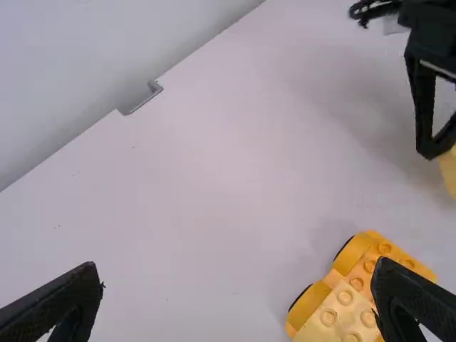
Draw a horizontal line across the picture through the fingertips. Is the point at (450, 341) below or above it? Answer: Below.
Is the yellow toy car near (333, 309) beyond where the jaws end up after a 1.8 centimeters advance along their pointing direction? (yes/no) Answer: Yes.
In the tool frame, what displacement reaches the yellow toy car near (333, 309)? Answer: 5.8 centimeters right, then 7.2 centimeters down, then 4.1 centimeters forward.
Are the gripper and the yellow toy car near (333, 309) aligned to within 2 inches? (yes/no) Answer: No.
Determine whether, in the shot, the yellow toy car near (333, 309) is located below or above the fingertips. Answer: Below.
